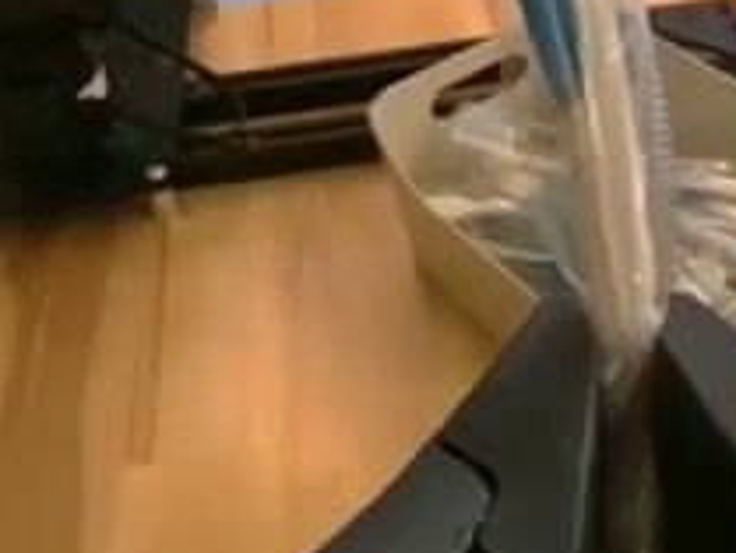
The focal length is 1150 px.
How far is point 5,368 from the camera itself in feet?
1.74

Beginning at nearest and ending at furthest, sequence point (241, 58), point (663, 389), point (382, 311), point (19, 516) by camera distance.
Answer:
point (663, 389)
point (19, 516)
point (382, 311)
point (241, 58)

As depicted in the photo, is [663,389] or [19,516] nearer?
[663,389]

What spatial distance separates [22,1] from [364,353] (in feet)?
0.73

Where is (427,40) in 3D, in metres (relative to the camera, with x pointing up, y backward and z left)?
(0.141, -0.673, -0.037)

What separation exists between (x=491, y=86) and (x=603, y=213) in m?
0.47

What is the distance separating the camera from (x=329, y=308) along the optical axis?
1.737ft

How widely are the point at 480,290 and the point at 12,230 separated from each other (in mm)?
255

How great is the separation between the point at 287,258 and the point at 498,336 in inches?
4.59

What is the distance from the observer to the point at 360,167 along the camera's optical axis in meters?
0.60

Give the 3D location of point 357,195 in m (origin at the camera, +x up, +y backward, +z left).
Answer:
(0.042, -0.585, 0.004)

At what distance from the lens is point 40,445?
0.50 meters

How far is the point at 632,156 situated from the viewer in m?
0.09

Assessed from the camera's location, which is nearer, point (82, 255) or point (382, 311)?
point (382, 311)

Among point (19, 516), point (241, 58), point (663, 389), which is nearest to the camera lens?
point (663, 389)

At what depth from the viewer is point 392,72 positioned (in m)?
0.64

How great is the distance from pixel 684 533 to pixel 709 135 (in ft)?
1.41

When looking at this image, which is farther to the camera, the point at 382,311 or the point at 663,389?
the point at 382,311

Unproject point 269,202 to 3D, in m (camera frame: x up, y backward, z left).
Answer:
(0.039, -0.589, 0.048)

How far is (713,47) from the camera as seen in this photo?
1.967ft

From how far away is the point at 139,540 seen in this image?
45.5 centimetres

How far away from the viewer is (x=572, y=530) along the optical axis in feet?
0.21
